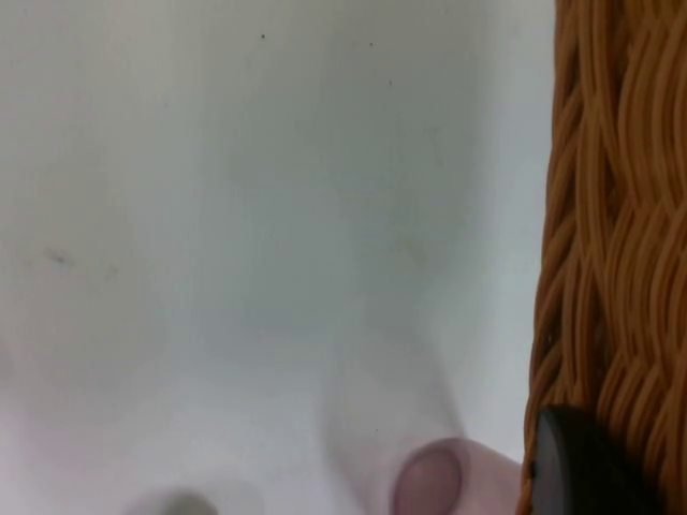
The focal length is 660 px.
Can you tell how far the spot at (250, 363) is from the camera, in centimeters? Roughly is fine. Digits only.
27
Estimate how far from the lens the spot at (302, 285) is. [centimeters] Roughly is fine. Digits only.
27
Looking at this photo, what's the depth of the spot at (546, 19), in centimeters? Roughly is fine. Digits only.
32
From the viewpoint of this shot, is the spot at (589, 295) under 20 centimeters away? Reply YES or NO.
YES
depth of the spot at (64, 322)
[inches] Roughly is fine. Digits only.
9
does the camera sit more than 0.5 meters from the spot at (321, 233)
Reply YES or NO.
NO
